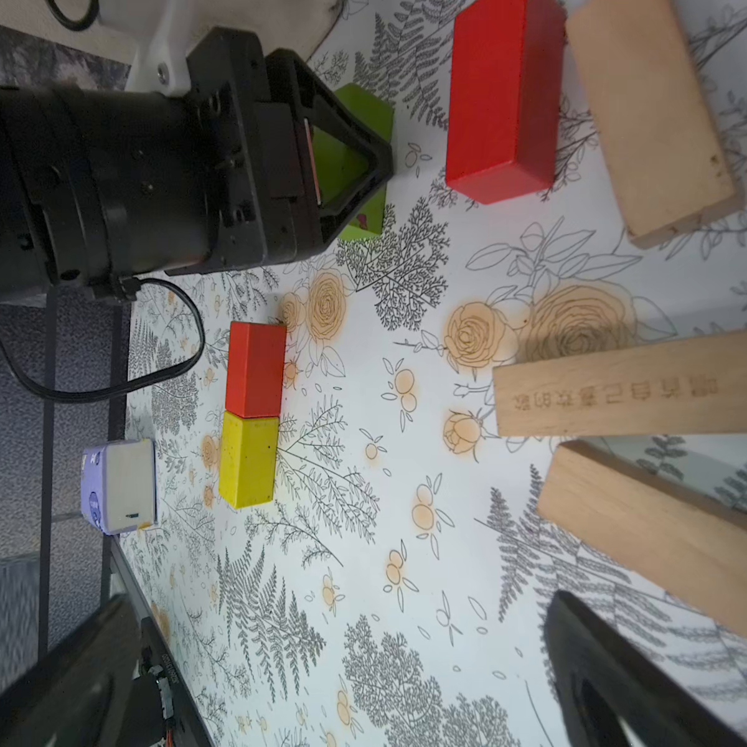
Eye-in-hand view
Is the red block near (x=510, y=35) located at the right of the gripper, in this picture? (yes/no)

Yes

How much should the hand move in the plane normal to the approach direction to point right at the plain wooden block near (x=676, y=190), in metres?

You'd move 0.093 metres right and 0.079 metres up.

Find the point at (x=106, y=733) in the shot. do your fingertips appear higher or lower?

The fingertips are higher in the shot.

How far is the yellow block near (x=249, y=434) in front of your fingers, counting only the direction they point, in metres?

About 0.177 metres along the axis.

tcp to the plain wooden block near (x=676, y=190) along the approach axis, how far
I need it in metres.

0.063 metres along the approach axis.

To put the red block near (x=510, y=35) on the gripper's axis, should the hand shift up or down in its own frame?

In the gripper's frame, the vertical direction toward the red block near (x=510, y=35) is up.

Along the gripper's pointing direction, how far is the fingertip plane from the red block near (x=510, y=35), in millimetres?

Around 109 millimetres forward.

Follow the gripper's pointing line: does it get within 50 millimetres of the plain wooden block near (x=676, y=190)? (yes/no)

No

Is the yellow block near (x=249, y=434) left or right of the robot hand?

Should be left.

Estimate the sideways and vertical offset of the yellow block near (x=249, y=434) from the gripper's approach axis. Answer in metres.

The gripper should go 0.061 metres left and 0.074 metres down.

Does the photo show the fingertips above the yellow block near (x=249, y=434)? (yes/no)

No.

